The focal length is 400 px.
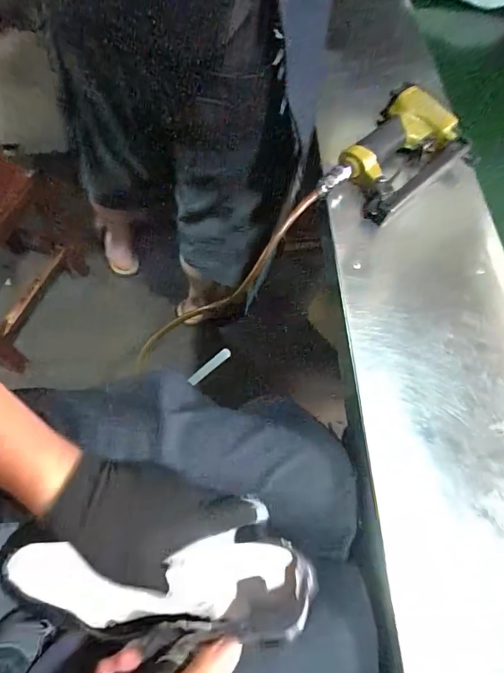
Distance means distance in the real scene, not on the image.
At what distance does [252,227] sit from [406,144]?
308 millimetres

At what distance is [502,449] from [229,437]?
270 mm

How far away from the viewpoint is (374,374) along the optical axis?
0.411 metres

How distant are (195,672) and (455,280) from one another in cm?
45.5

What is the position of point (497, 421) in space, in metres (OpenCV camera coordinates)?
(0.248, 0.086, 0.404)

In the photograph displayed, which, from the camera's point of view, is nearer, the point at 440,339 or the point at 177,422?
the point at 177,422

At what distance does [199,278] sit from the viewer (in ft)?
2.940

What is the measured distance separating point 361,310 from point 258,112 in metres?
0.346

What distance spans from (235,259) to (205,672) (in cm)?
70.0

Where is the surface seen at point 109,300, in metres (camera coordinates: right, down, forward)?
(-0.403, -0.101, 1.130)

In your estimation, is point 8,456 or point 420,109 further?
point 420,109

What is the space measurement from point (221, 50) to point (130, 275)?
2.654ft

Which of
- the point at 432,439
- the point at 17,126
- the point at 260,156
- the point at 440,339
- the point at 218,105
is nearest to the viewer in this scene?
the point at 432,439

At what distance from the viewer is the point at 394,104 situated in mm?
541

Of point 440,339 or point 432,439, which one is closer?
point 432,439

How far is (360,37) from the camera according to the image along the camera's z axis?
0.811 m

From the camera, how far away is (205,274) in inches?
34.85

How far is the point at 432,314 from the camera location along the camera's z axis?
45.2cm

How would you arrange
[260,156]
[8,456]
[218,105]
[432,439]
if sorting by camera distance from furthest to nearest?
1. [260,156]
2. [218,105]
3. [432,439]
4. [8,456]

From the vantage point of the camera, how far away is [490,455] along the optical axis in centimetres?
38.9

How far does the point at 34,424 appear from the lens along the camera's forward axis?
29.7 centimetres

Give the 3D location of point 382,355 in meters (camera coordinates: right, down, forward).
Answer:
(0.137, 0.020, 0.420)

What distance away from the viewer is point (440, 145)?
54.2 centimetres
